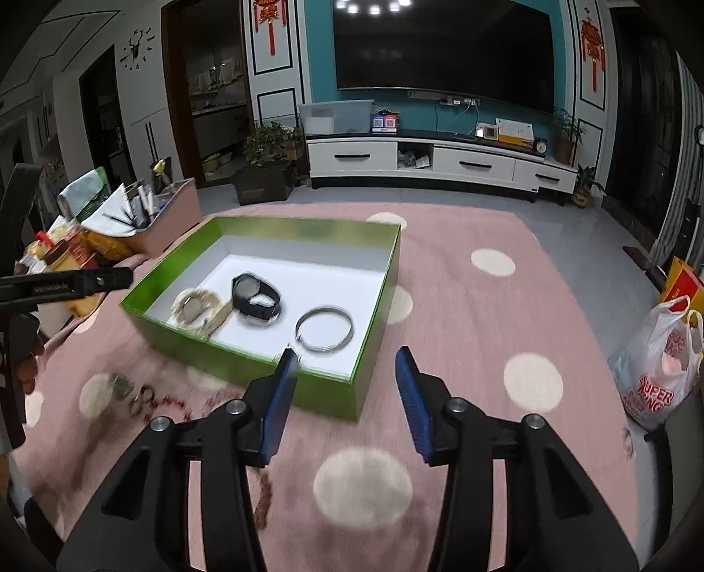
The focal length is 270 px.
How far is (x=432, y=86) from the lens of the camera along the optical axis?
1453 millimetres

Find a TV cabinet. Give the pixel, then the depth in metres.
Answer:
(440, 165), 1.604 metres

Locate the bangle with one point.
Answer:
(324, 329)

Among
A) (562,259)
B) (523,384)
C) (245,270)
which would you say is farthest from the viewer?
(562,259)

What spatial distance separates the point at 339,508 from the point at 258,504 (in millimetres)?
61

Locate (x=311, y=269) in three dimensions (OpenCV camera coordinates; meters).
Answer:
(-0.050, -0.021, 0.364)

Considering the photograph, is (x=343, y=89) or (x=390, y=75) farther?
(x=343, y=89)

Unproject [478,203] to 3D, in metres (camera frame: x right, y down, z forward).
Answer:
(0.859, -0.546, 1.585)

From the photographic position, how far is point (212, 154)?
2.746m

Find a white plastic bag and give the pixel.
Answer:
(660, 370)

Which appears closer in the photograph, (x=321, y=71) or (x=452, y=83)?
(x=452, y=83)

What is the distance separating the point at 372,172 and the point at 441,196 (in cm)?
49.2

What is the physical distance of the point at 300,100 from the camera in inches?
66.03

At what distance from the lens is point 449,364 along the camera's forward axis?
24.0cm

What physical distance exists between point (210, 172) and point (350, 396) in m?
3.362

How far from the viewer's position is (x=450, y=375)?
229mm

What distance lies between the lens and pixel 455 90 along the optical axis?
143.7cm

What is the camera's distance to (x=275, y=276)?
358 mm

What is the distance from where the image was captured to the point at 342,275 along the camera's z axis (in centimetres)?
35.2

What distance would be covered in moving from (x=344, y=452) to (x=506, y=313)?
0.235m
